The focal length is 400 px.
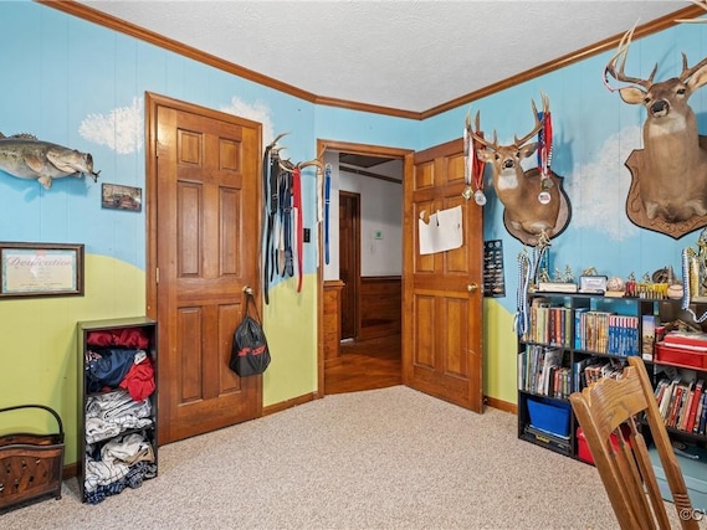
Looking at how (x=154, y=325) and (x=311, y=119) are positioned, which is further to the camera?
(x=311, y=119)

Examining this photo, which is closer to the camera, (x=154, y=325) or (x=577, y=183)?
(x=154, y=325)

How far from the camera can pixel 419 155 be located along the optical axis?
3.67m

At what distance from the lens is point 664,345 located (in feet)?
6.74

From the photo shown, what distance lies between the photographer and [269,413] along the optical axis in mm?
3117

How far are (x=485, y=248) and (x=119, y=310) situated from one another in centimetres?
268

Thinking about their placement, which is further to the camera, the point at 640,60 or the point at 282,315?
the point at 282,315

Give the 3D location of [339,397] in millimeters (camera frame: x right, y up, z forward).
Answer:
(-117, -1161, 3512)

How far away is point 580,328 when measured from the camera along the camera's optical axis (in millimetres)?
2427

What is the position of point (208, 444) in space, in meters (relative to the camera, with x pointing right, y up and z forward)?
(-0.94, -1.16, 2.61)

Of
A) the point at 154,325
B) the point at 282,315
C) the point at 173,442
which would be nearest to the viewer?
the point at 154,325

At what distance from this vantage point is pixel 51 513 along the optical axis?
1916 millimetres

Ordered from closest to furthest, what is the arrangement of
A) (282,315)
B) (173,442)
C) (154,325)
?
1. (154,325)
2. (173,442)
3. (282,315)

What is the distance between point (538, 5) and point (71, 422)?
137 inches

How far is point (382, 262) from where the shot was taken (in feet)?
20.8

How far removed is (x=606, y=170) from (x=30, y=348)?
3541mm

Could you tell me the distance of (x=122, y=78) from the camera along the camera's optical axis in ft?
8.03

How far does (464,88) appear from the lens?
10.9 feet

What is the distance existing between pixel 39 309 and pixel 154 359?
643mm

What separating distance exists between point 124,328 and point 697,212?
10.5ft

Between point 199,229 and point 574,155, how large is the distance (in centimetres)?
263

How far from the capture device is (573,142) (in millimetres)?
2774

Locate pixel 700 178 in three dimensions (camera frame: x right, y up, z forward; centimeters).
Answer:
(185, 46, 211)
